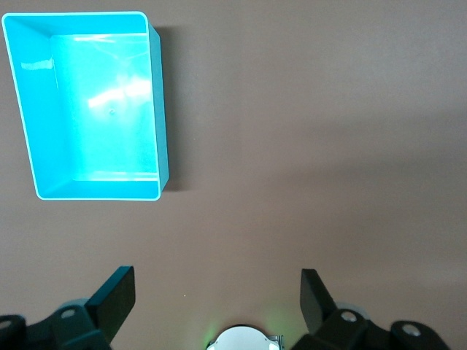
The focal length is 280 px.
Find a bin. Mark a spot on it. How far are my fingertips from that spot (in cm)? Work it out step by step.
Where the fingertips would meet: pixel (218, 284), depth ~ 16.4 cm
Bin: pixel (90, 105), depth ~ 59.5 cm
Forward = object depth - fingertip depth = 59.5 - 16.4 = 43.1 cm
Right of the fingertips ~ -29.6 cm
Down from the fingertips ~ -21.6 cm
Straight-line distance = sqrt(forward**2 + right**2 + down**2) = sqrt(43.1**2 + (-29.6)**2 + (-21.6)**2) = 56.6 cm
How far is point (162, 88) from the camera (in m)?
0.574
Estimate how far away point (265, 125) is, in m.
0.592
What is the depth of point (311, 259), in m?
0.669
